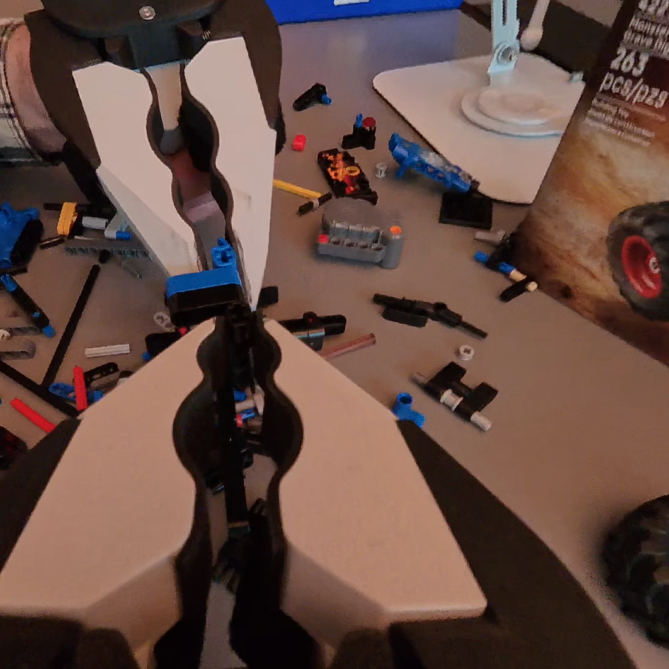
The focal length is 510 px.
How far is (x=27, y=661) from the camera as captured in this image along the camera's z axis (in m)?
0.049

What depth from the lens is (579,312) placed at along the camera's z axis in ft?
1.008

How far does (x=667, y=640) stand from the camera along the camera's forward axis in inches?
7.32

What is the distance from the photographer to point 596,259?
0.287 metres

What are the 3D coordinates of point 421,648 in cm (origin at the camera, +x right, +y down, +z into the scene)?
(0.9, 3.7, 6.0)

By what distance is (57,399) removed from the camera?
22.1 cm

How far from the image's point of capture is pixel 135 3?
0.606ft

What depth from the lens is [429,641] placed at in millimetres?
61

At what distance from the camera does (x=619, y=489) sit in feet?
0.770

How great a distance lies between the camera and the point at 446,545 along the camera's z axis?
7.4 cm
